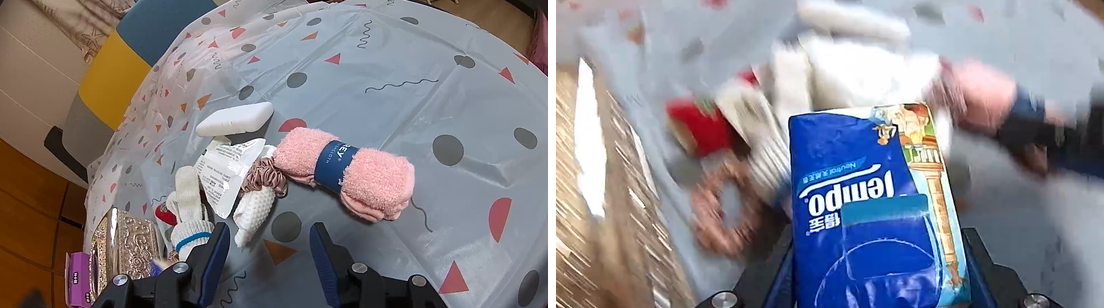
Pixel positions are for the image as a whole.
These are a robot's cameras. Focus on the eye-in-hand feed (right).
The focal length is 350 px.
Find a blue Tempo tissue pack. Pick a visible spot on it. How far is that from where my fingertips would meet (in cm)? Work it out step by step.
Where the fingertips would meet: pixel (877, 232), depth: about 13.1 cm
Blue Tempo tissue pack: pixel (866, 199), depth: about 10.6 cm
Forward = object depth - fingertip depth = 10.6 - 13.1 = -2.5 cm
Right of the fingertips: about -0.4 cm
Down from the fingertips: about -1.7 cm
Distance = sqrt(forward^2 + right^2 + down^2) = sqrt((-2.5)^2 + (-0.4)^2 + (-1.7)^2) = 3.0 cm
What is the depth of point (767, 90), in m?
0.220
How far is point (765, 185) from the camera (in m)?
0.182
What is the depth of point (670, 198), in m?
0.199
